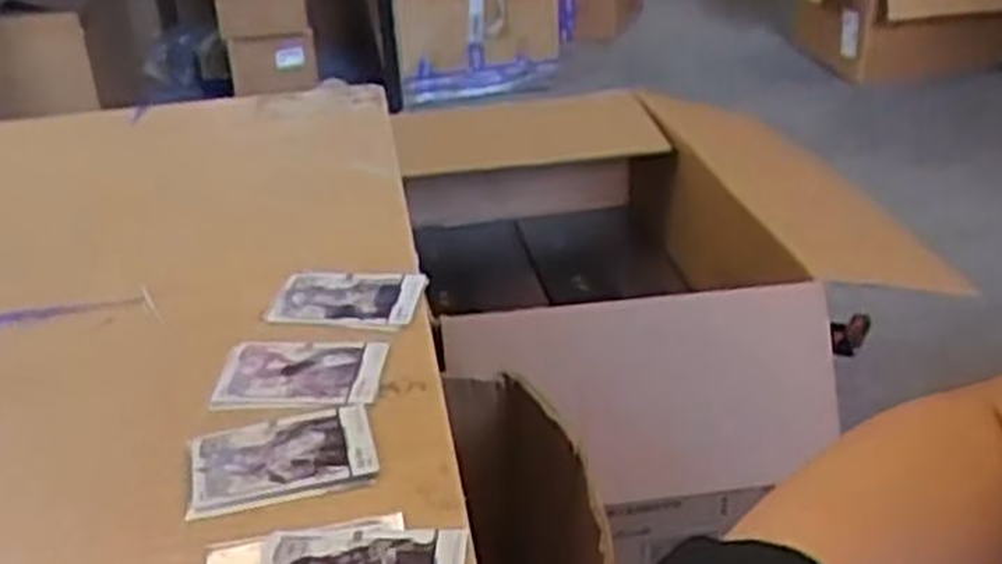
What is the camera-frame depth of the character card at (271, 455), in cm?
58.0
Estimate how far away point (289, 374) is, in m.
0.649
